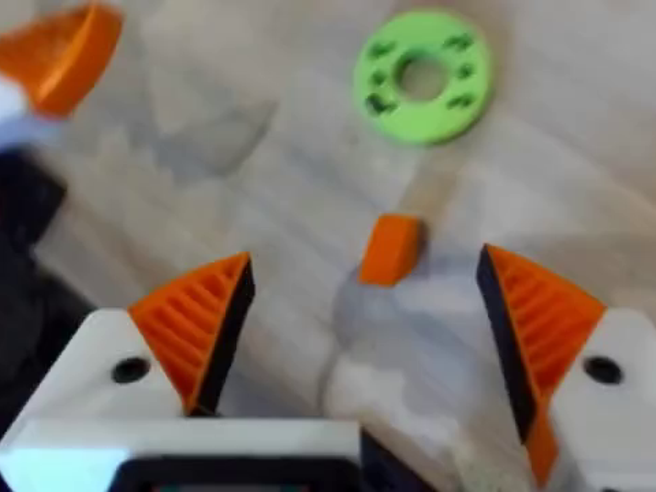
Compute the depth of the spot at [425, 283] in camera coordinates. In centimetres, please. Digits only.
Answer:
35
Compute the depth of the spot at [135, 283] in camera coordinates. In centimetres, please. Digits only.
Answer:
41
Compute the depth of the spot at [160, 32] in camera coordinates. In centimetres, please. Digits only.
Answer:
40
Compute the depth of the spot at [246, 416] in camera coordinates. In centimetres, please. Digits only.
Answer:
39
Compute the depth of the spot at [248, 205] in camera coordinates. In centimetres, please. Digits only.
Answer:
38
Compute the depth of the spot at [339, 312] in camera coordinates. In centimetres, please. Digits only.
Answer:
36
